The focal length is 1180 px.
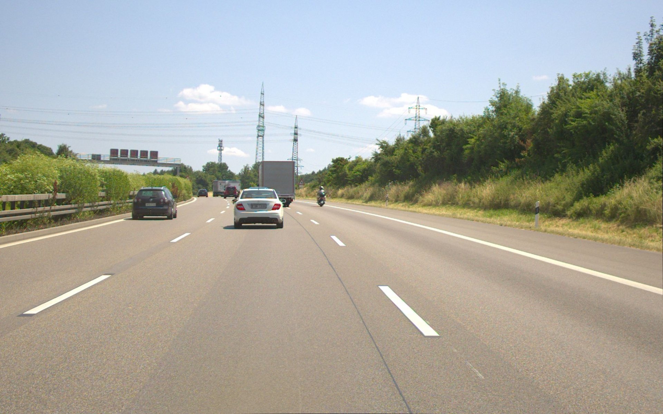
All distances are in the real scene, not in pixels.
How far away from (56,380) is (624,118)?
4968 cm

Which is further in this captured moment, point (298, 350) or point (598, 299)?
point (598, 299)

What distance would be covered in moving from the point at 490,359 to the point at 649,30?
45.6 m

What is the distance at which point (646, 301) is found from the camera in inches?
630

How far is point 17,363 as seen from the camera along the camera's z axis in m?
10.0

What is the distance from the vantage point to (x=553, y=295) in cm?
1682

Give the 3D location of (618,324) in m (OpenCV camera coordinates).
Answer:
(3.25, 1.35, 13.27)

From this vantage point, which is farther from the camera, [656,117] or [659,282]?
[656,117]

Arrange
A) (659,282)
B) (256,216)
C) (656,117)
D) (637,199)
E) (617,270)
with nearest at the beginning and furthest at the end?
1. (659,282)
2. (617,270)
3. (256,216)
4. (637,199)
5. (656,117)

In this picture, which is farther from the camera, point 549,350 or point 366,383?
point 549,350

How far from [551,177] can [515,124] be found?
667 inches

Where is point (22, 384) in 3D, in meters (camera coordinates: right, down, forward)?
(-2.33, 1.38, 9.00)

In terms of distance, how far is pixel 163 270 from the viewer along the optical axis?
68.6 ft

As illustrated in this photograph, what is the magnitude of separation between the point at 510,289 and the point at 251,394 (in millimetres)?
9436

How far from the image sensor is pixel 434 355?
10611 millimetres

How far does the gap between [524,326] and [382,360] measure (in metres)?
3.11

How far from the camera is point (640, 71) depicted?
57.7 meters

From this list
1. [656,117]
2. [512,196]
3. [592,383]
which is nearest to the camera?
[592,383]

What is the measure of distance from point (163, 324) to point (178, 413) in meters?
5.08

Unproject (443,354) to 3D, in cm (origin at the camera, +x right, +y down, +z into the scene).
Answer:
(103, 137, 1068)

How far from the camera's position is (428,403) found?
27.2 feet

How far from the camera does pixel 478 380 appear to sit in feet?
30.6

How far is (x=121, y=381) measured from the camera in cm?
918
